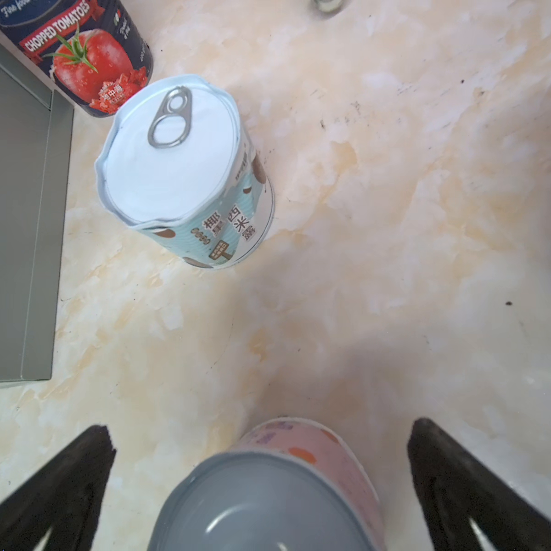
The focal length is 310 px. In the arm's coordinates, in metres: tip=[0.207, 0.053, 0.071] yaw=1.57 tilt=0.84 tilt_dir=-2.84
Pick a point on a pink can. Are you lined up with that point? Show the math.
Pink can: pixel (274, 496)
Where the gripper would land if it went straight down: (295, 413)
Error right in the image ≈ 0.004 m
Error up in the image ≈ -0.015 m
Image right, in the arm's axes = (cos(yaw), sin(yaw)) = (cos(1.57), sin(1.57)) = (0.001, 1.000)
Image up, in the arm's axes = (-sin(yaw), cos(yaw)) = (-1.000, 0.001)
Move = error right * image right + error up * image up = 0.004 * (0.001, 1.000) + (-0.015) * (-1.000, 0.001) = (0.015, 0.004) m
Goal = tip + move = (0.207, 0.053) + (0.015, 0.004) = (0.222, 0.057) m
Length of the move = sqrt(0.015^2 + 0.004^2) = 0.016 m
Lined up (within 0.02 m)? 0.016 < 0.02, so yes
